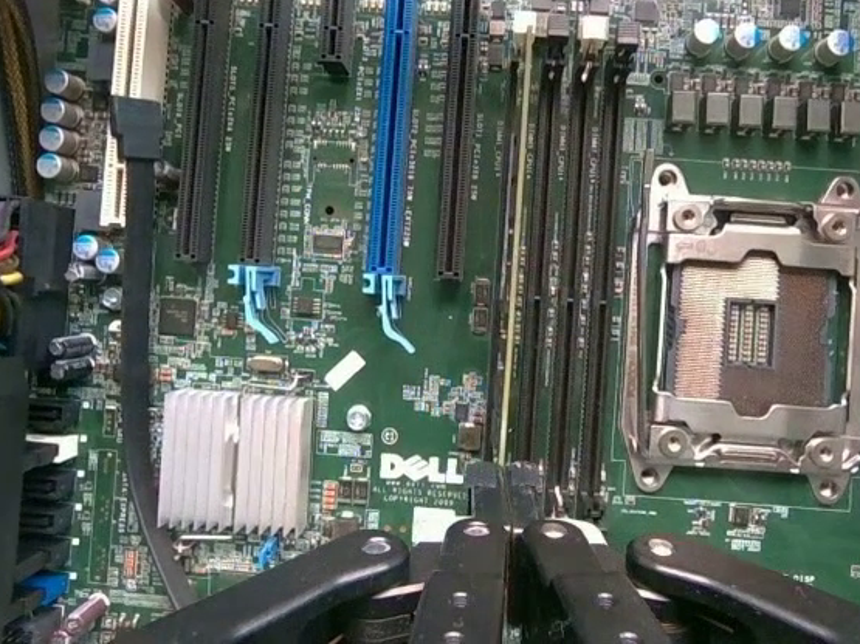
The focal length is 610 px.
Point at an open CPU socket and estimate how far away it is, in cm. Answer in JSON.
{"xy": [750, 328], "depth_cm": 19.1}
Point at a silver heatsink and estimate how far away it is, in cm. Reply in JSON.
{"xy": [234, 459], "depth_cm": 18.8}
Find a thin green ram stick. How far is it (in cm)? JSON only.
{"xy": [512, 256], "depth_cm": 19.2}
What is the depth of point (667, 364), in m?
0.190
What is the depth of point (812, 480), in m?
0.190
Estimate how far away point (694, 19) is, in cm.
19.6
